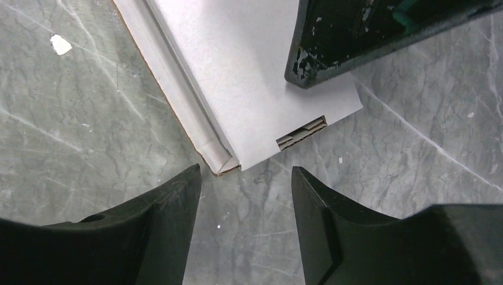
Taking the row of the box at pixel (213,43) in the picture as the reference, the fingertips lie below it.
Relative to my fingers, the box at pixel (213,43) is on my left.
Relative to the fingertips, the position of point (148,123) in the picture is higher.
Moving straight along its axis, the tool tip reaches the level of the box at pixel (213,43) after 3.4 cm.
